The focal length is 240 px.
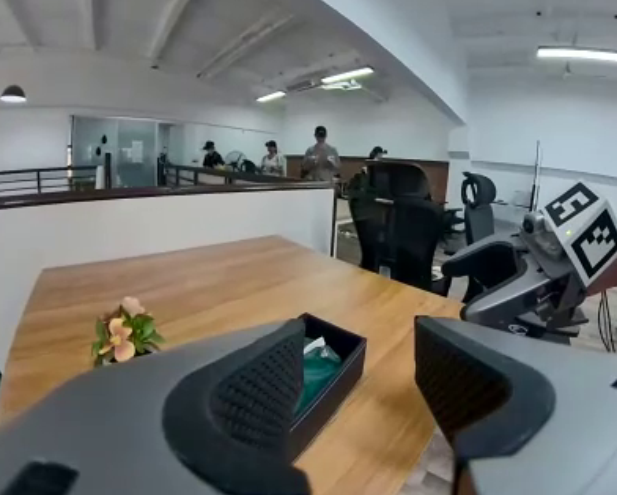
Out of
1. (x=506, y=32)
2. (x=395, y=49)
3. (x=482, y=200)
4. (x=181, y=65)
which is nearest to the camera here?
(x=482, y=200)

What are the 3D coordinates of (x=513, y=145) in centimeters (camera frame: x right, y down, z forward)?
(328.6, -153.8, 268.2)

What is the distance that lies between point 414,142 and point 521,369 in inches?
185.63

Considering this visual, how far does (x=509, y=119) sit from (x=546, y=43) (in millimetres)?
1371

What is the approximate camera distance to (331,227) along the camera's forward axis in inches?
61.29

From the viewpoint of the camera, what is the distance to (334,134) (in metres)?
5.022

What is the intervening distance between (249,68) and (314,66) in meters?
1.699

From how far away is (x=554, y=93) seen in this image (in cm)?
196.2

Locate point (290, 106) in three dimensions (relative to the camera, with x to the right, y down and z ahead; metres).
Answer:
(-0.588, -3.595, 5.494)

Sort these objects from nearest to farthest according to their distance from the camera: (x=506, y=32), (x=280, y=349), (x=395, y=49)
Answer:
1. (x=280, y=349)
2. (x=395, y=49)
3. (x=506, y=32)

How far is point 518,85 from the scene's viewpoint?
2325 mm

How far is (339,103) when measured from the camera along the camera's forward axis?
4.749 m

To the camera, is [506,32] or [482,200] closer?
[482,200]

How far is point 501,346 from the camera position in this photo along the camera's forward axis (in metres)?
0.069

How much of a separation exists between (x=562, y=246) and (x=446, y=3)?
364.7cm

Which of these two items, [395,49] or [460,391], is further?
[395,49]

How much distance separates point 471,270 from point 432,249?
828 millimetres

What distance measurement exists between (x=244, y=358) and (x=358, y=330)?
19.79 inches

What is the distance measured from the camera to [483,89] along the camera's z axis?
2.736m

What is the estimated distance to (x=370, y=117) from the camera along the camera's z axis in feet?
14.297

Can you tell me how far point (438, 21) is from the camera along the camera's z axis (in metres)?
1.786

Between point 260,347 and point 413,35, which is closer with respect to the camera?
point 260,347

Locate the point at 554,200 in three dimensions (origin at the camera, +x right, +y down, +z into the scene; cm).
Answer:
(26.7, -3.9, 17.2)
